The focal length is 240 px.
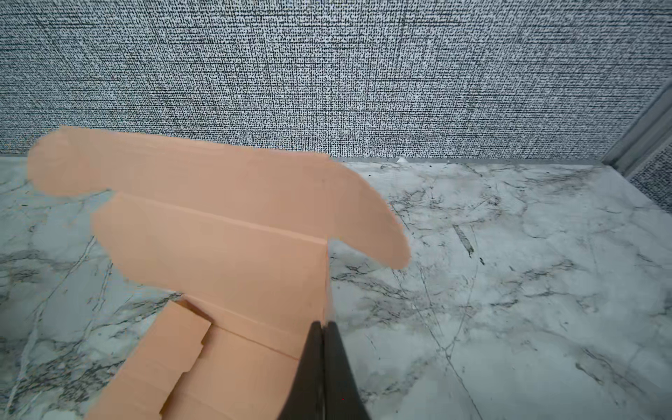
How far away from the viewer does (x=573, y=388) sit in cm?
19.4

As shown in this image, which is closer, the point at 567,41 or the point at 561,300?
the point at 561,300

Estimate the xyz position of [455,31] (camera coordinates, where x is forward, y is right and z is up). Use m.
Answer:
(0.318, 0.176, 0.215)

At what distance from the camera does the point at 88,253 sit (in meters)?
0.286

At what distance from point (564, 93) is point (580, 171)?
11.8 centimetres

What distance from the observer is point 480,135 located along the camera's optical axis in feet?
1.339

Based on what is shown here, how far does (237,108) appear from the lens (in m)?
0.398

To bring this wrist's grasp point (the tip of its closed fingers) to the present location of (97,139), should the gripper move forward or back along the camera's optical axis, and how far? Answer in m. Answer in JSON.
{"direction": "forward", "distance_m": 0.020}

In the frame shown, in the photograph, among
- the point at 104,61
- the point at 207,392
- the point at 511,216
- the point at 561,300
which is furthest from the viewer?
the point at 104,61

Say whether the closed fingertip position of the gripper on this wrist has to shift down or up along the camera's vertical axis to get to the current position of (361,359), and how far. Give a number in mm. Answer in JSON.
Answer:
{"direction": "down", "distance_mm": 82}

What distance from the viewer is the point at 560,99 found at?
0.366 meters

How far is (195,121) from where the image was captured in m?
0.415

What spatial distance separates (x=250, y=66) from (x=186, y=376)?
14.37 inches

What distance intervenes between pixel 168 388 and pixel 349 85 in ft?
1.275

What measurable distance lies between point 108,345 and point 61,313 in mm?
72

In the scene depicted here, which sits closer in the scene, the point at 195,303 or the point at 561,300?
the point at 195,303

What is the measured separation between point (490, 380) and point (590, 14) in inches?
16.85

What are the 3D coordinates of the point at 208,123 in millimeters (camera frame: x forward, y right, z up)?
(416, -207, 129)

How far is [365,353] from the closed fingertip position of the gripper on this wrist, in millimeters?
146

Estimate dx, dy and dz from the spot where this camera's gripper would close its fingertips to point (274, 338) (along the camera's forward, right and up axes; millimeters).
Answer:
(109, -44, -60)

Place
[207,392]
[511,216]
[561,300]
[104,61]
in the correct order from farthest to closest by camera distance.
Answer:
1. [104,61]
2. [511,216]
3. [561,300]
4. [207,392]

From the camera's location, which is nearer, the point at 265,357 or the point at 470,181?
the point at 265,357

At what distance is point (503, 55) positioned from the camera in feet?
1.095

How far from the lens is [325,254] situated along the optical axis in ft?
0.409

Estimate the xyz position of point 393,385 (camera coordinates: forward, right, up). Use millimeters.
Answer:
(197, 57, -144)

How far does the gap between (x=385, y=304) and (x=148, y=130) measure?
0.479 meters

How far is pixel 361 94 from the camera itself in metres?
0.376
